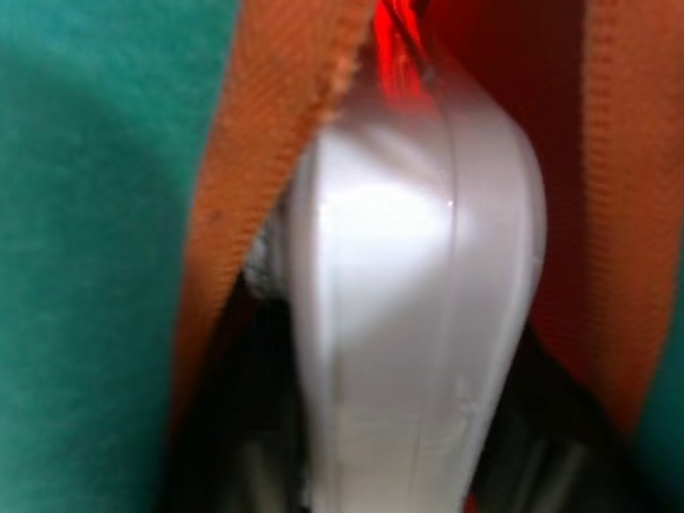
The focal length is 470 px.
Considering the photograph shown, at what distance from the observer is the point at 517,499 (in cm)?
6.1

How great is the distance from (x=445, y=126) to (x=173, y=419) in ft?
0.170

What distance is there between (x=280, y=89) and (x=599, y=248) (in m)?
0.045

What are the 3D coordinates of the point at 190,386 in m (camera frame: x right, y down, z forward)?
(-0.020, 0.017, 0.061)

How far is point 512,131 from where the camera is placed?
0.062 meters

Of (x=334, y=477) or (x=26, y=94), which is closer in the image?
(x=26, y=94)

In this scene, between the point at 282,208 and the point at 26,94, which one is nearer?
the point at 26,94

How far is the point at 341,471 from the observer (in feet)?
0.219

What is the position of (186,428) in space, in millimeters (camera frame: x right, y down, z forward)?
(-20, 23, 61)

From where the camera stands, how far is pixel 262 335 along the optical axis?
0.223ft

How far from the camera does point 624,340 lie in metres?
0.060

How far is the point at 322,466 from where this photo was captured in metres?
0.067

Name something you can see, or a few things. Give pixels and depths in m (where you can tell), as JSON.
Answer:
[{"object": "white box", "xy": [403, 335], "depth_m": 0.058}, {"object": "teal fabric", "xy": [74, 276]}]

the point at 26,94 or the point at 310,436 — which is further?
the point at 310,436

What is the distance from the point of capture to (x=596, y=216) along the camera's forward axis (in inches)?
2.39

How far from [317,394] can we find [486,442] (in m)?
0.025

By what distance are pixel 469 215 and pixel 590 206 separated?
0.019 metres

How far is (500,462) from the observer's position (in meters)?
0.063
